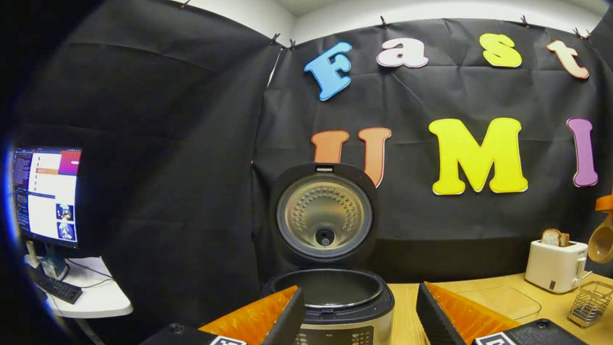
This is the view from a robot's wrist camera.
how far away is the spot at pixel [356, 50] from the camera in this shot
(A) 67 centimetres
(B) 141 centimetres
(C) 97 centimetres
C
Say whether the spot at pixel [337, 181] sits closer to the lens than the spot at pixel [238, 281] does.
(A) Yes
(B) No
A
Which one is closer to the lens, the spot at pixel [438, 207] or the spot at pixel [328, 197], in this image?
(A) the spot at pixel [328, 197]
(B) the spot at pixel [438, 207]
A
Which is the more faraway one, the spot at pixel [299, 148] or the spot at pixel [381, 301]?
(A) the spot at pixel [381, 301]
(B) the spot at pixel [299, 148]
B
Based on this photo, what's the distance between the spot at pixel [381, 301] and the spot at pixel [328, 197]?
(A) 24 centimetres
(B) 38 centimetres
A
